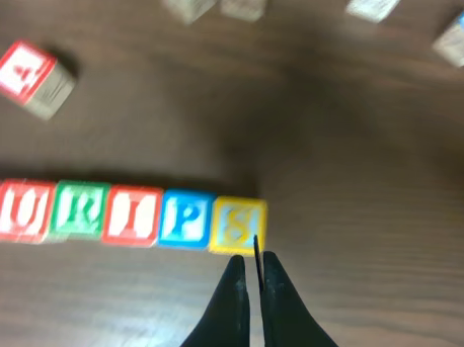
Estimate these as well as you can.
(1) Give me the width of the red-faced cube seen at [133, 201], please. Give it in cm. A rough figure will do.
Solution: Roughly 3 cm.
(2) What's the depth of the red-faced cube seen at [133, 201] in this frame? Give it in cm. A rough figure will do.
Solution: Estimated at 19 cm.
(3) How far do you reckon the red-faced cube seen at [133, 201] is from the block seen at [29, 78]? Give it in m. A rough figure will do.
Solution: Around 0.10 m, point to point.
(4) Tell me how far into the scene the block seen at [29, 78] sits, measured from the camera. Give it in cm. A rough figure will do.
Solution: I'd estimate 20 cm.
